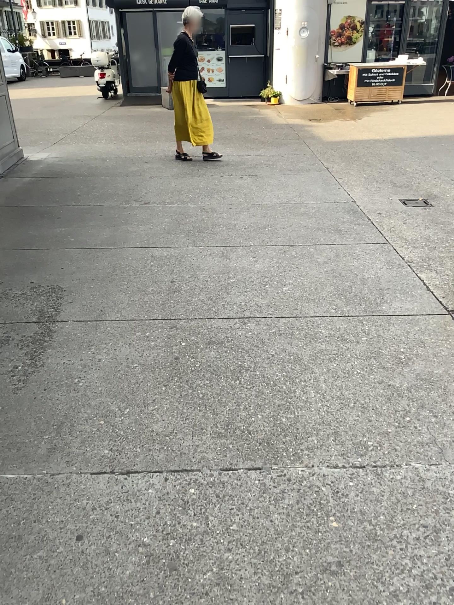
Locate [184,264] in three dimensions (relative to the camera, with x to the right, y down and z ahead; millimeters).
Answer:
(-291, -219, 3525)

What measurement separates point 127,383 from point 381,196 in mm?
3591

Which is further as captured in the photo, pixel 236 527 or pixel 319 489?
pixel 319 489

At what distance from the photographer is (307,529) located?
160 cm

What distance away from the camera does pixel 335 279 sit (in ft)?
10.7

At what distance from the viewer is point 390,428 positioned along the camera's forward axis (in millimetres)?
2002

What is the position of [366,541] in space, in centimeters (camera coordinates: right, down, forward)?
(44, 76, 156)

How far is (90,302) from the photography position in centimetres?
304

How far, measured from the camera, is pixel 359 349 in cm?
252

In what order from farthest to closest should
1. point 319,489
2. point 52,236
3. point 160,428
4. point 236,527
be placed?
point 52,236, point 160,428, point 319,489, point 236,527

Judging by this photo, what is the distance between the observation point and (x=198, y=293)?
3127 mm

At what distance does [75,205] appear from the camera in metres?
4.81

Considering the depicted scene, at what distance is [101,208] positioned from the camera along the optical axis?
4727 mm

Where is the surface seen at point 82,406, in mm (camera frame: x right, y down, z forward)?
(-615, 475, 2162)

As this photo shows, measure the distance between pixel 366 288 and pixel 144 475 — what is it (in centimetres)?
189

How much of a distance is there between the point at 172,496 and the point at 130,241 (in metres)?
2.55

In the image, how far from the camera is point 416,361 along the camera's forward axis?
2414 mm

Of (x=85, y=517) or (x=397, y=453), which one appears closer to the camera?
(x=85, y=517)

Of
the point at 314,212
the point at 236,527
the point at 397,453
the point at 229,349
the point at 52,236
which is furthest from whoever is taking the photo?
the point at 314,212

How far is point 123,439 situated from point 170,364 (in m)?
0.54

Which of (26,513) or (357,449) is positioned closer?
(26,513)

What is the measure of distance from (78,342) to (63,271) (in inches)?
39.2

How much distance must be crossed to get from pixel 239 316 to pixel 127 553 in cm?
152
